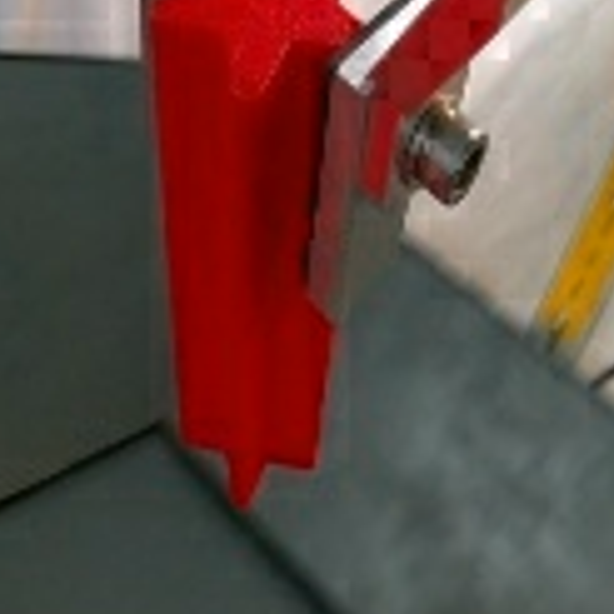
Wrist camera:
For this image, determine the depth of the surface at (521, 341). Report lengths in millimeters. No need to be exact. 579
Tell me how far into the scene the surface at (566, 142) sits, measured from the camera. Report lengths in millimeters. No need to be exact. 619
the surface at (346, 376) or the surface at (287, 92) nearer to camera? surface at (287, 92)
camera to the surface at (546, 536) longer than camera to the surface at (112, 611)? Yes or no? yes
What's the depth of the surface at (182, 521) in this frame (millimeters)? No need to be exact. 524
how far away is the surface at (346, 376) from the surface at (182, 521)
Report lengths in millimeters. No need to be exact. 143
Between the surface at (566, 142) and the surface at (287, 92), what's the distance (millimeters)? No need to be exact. 537
